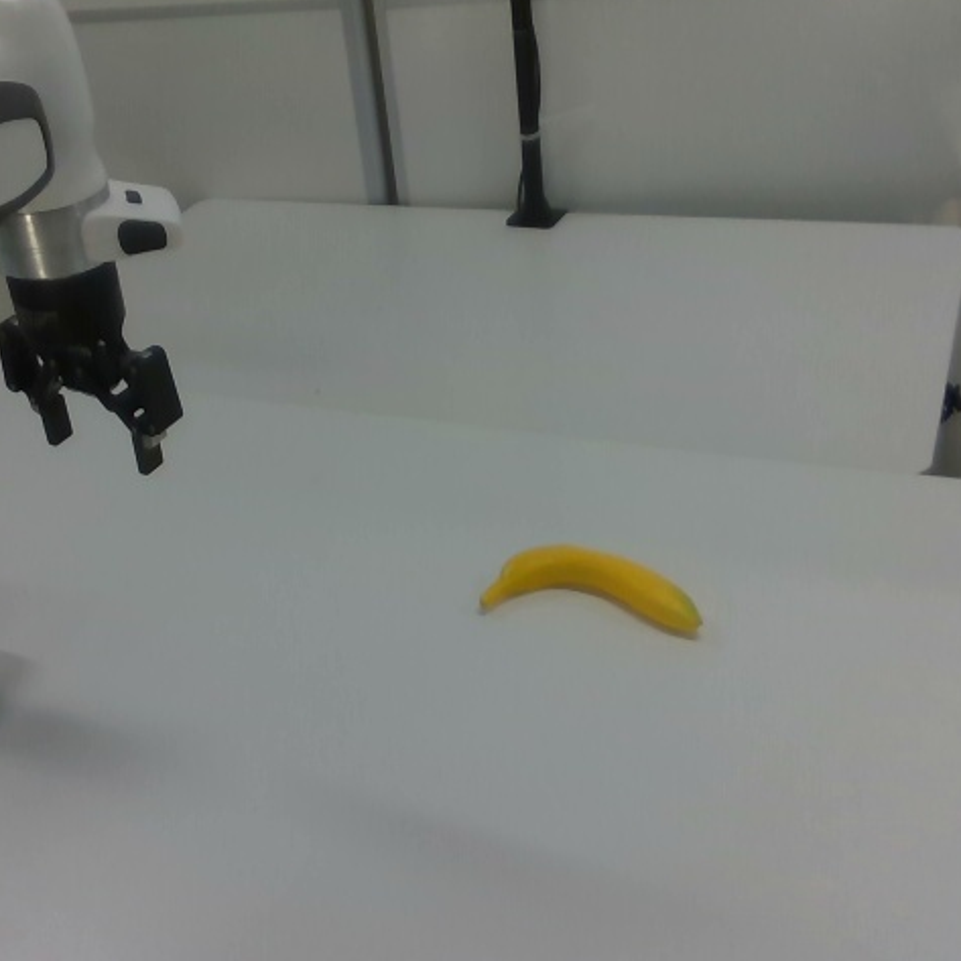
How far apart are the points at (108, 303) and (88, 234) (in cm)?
6.1
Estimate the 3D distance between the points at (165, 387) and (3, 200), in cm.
19.7
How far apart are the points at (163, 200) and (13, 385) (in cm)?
20.3
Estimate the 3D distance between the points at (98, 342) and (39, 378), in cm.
7.5
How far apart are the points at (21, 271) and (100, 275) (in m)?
0.054
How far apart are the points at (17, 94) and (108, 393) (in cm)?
22.9
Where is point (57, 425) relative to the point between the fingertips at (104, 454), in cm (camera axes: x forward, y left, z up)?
1.1, 3.9, 2.2
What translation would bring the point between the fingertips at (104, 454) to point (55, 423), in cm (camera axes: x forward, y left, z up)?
0.8, 4.0, 2.4
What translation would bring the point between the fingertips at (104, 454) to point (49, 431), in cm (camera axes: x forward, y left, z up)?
0.4, 4.3, 1.7
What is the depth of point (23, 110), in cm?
72.7
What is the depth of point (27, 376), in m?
0.950
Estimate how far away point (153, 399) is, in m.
0.873
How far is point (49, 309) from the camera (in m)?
0.840
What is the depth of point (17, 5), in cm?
73.0
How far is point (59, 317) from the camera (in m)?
0.843
